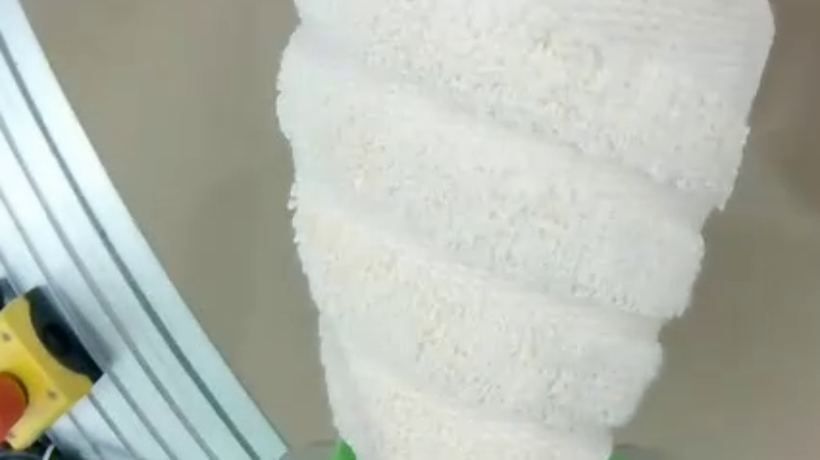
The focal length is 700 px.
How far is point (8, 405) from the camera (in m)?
0.353
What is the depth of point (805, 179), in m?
0.253
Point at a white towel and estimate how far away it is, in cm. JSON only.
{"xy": [522, 66], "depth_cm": 8.8}
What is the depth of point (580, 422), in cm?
9.8
